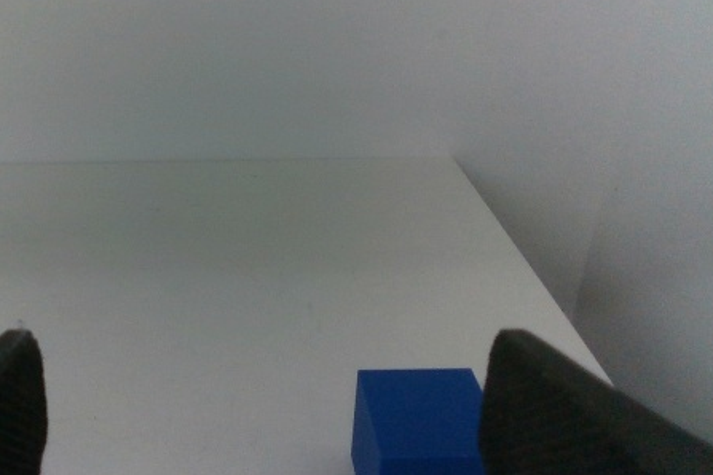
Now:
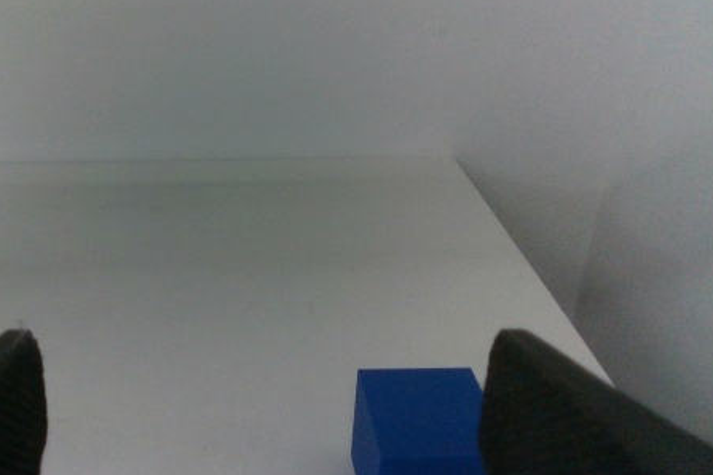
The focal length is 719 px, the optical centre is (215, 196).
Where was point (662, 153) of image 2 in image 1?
[661, 154]
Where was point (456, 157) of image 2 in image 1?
[456, 157]
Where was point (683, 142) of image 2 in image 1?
[682, 143]
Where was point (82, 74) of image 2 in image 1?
[82, 74]
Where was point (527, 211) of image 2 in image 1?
[526, 211]
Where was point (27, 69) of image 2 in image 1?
[28, 69]
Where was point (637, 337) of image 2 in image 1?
[636, 337]
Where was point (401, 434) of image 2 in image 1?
[401, 434]
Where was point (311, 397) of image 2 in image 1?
[311, 398]
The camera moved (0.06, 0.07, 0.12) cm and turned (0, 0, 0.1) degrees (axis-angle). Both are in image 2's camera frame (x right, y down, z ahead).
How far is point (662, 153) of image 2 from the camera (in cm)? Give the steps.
In image 1: (661, 154)
Lens distortion: small
Without the rotation = (661, 154) rotated by (0, 0, -0.1) degrees = (661, 153)
Parallax in x = 661 − 662 = -1 px, too small to triangulate
Estimated depth ≈ 58.8 cm
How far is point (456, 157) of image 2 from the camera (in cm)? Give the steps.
In image 1: (456, 157)
Lens distortion: small
Without the rotation = (456, 157) rotated by (0, 0, -0.1) degrees = (456, 157)
Parallax in x = 456 − 456 = 0 px, too small to triangulate
Estimated depth ≈ 66.3 cm
